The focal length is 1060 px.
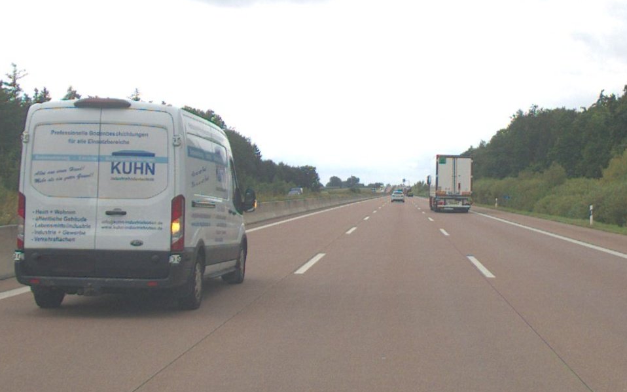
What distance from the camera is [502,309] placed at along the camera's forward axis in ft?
45.2

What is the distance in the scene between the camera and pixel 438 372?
902cm

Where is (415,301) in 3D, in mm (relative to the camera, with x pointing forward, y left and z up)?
(14772, -1424, -1411)

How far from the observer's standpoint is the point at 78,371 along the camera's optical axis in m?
9.20

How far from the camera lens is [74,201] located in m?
10.4

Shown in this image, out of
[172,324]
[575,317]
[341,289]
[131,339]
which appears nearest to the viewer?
[131,339]

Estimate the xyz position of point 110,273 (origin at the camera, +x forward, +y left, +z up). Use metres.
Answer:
(10.35, 1.93, -0.71)

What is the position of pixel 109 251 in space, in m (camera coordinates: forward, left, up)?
(10.33, 1.93, -0.50)

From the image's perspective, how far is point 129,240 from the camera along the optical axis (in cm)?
1036

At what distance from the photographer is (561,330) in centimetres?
1174

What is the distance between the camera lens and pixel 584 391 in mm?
8112

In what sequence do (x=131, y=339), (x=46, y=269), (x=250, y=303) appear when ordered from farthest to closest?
(x=250, y=303) > (x=131, y=339) > (x=46, y=269)

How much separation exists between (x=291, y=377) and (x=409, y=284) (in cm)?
879

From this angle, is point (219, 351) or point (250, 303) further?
point (250, 303)

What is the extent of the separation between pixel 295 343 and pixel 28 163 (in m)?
3.07

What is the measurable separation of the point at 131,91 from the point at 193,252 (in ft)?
9.87

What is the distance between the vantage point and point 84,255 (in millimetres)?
10236

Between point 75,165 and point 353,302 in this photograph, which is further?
point 353,302

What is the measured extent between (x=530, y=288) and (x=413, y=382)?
8.68 metres

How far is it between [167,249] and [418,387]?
4.09 meters

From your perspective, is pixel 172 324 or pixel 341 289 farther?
pixel 341 289

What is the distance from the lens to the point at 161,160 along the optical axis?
37.4ft

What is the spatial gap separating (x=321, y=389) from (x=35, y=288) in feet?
11.2
